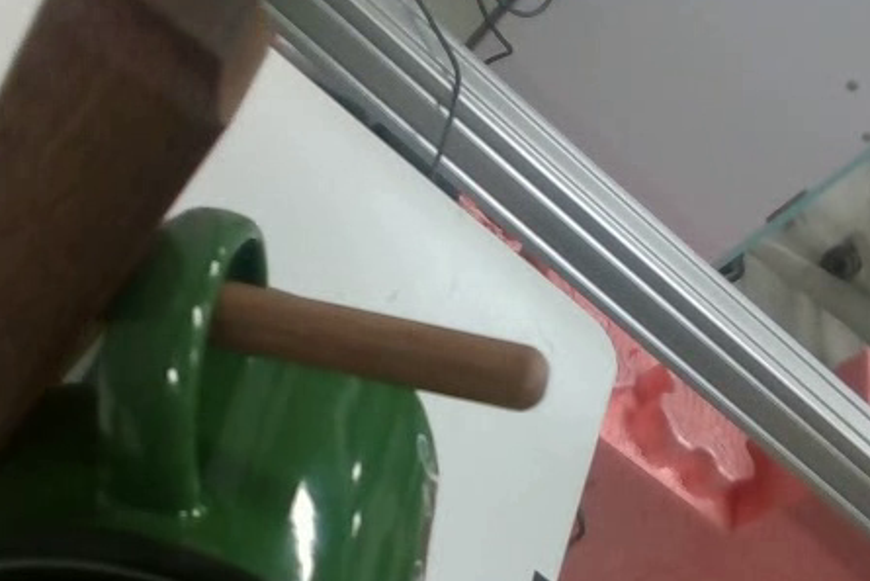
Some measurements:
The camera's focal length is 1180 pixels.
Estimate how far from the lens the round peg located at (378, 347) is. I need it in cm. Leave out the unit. 15.7
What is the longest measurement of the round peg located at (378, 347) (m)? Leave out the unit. 0.046
